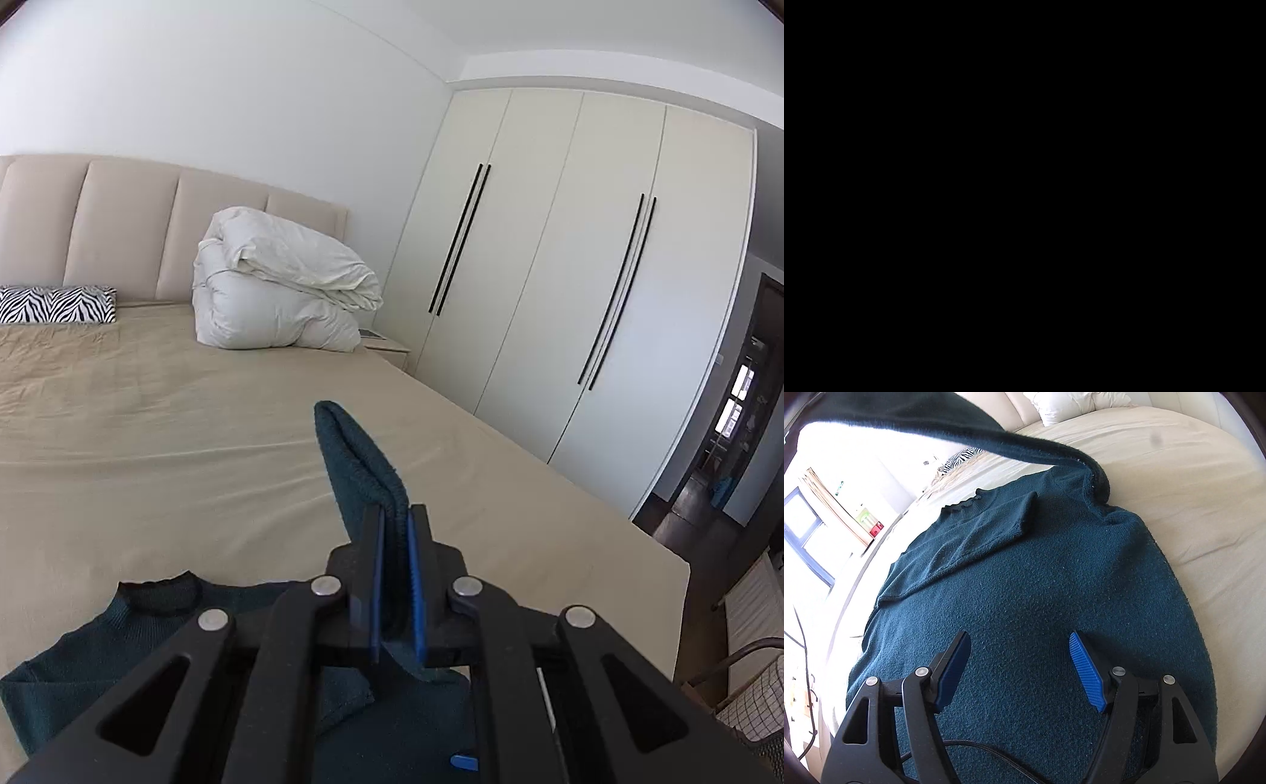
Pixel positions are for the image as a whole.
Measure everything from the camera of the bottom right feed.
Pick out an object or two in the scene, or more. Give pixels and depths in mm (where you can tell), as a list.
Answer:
- beige bed [1191,491]
- window [805,537]
- dark teal knit sweater [1040,579]: 157 mm

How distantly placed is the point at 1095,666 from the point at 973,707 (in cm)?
9.8

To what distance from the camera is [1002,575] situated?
0.183m

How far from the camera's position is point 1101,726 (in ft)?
0.245

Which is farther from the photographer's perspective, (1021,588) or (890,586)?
(890,586)

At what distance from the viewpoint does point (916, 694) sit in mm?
56

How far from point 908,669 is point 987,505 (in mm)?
296

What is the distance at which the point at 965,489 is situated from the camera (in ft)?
1.698

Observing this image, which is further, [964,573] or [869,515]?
[869,515]

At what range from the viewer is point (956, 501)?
45.9 cm

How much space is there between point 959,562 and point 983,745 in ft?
0.675

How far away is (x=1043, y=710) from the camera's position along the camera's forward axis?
96 mm

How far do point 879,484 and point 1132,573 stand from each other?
248.5cm

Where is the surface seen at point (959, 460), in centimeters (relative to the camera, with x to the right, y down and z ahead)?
(-50.3, -104.8, 124.5)

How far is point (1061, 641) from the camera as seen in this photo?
0.120 m

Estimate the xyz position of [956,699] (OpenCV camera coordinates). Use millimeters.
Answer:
(-51, 92, 125)

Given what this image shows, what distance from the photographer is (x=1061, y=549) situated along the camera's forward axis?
0.166 m

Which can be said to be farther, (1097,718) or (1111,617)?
(1111,617)
